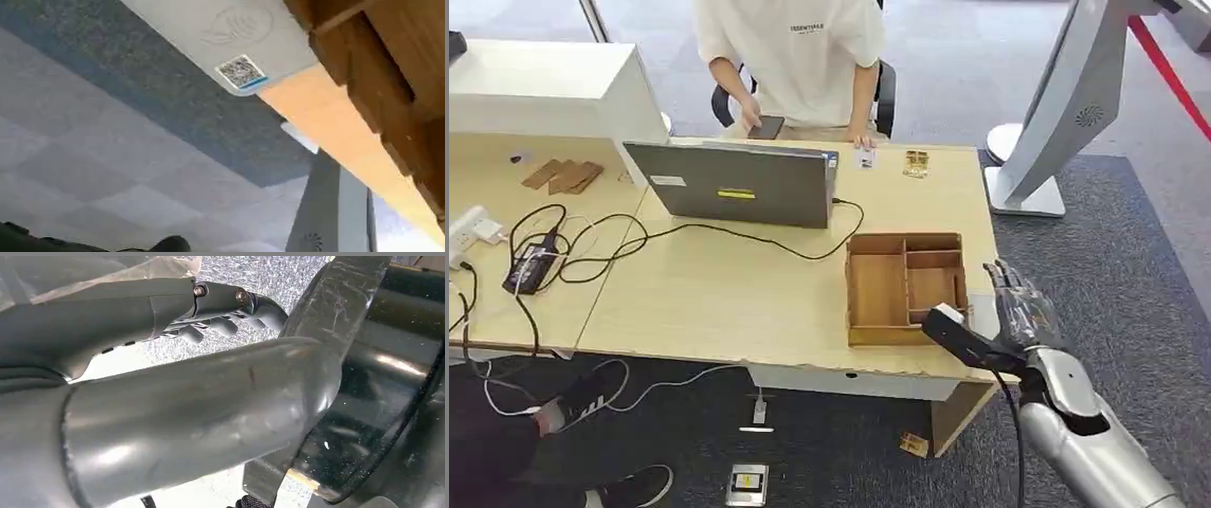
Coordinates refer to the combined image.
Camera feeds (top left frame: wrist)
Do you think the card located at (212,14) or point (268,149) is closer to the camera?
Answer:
The closer one is the card located at (212,14).
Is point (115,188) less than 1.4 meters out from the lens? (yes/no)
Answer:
No
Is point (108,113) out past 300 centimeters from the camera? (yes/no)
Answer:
No
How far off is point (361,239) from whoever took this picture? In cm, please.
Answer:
Looks like 137.2 centimeters.
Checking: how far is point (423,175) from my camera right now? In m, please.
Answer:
Somewhere near 0.182 meters.
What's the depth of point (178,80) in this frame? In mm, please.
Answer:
The camera is 1536 millimeters from point (178,80).
